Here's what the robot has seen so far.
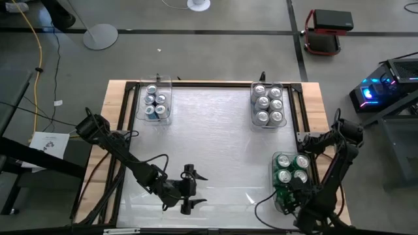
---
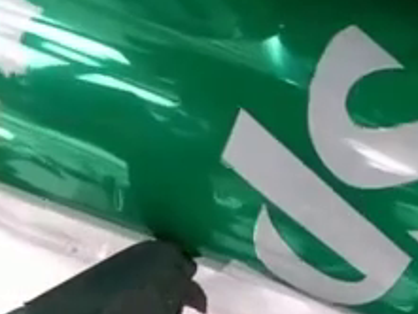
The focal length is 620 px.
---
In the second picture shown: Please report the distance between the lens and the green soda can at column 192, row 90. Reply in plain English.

The distance from the camera to the green soda can at column 192, row 90 is 8.5cm.

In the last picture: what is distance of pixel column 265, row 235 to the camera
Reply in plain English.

From the lens, pixel column 265, row 235 is about 9.1cm away.

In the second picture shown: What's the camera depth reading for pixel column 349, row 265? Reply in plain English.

The estimated depth of pixel column 349, row 265 from the camera is 9.0cm.

